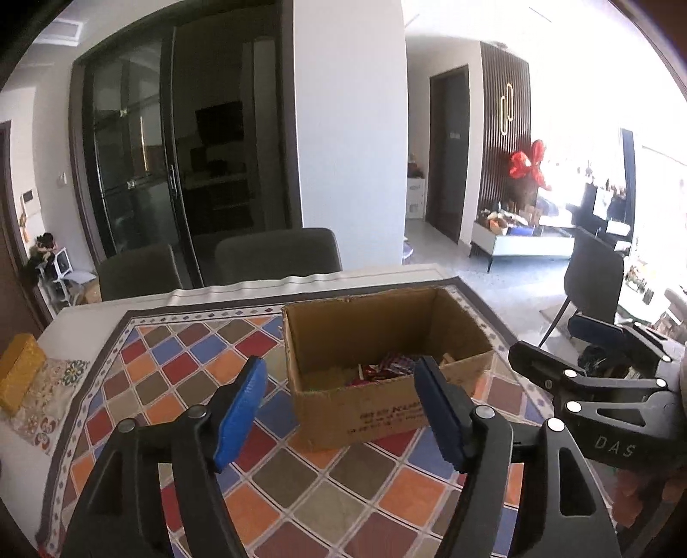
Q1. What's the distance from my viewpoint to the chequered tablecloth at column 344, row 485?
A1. 26.9 cm.

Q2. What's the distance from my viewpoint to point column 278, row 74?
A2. 100.2 cm.

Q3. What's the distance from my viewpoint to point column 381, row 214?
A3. 146.6 cm.

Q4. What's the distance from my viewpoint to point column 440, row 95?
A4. 249.2 cm.

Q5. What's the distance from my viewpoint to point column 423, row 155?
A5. 320.3 cm.

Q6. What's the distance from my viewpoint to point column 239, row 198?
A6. 253.1 cm.

